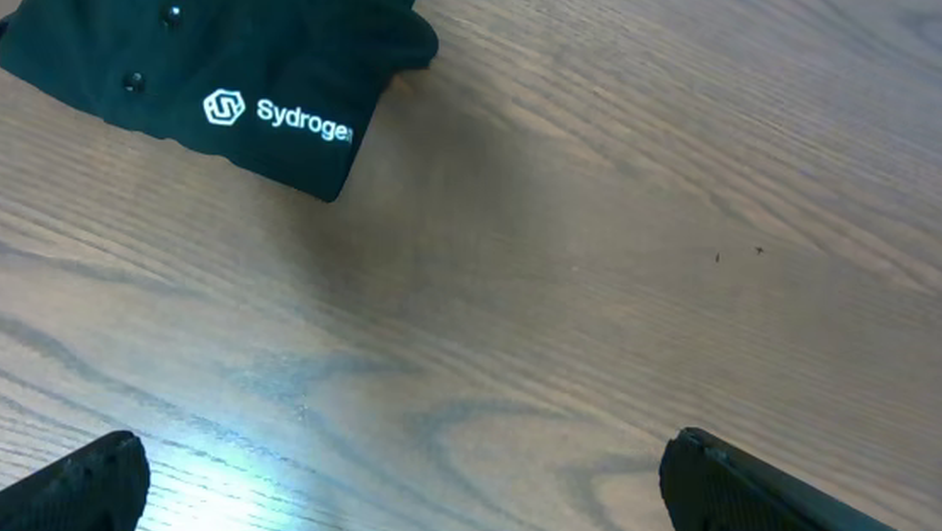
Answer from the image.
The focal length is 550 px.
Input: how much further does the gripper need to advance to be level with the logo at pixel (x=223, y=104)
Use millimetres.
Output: Something like 255 millimetres.
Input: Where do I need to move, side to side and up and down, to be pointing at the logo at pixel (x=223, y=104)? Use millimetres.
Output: Translate 106 millimetres to the left and 15 millimetres up.
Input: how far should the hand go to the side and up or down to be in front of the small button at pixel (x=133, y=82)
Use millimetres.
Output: Roughly 155 millimetres to the left and 28 millimetres up.
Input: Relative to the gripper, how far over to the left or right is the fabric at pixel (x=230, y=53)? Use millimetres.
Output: About 105 millimetres to the left.
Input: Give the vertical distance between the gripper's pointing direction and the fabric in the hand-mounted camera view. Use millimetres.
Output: I'd say 41 millimetres up.
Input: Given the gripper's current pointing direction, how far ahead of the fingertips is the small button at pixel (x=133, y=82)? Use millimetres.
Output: 253 millimetres in the pointing direction.
